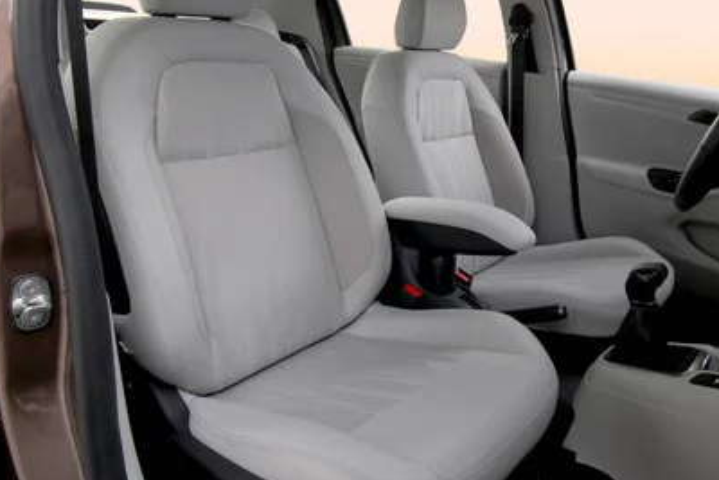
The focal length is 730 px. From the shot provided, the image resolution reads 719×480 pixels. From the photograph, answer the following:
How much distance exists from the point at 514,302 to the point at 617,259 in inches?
17.8

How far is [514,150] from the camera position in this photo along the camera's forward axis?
2.80m

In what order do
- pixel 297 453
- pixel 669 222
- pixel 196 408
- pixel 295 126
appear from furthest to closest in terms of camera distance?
pixel 669 222, pixel 295 126, pixel 196 408, pixel 297 453

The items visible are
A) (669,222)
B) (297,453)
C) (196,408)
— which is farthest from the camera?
(669,222)

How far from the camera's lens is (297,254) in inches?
65.2

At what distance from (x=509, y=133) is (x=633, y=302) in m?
1.31

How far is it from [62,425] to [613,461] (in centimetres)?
110

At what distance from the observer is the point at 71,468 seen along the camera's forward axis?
37.7 inches

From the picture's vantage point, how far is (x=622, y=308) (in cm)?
201

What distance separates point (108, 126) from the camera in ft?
4.37

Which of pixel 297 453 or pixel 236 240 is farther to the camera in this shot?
pixel 236 240

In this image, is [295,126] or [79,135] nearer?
[79,135]

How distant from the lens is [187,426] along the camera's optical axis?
1369 mm

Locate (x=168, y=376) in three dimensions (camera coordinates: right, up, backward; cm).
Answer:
(-35, -25, -141)

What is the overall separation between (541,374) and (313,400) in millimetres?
448

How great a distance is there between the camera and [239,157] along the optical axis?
5.24 ft

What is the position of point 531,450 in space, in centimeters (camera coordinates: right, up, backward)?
(32, -39, -135)

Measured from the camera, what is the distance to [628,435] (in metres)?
1.48

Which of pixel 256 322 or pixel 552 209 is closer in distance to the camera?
pixel 256 322

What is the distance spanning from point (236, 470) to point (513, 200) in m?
1.86

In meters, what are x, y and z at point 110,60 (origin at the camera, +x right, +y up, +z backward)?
(-0.46, 0.33, -1.38)

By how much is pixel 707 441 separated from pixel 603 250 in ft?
3.91

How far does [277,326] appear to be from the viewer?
1599 millimetres
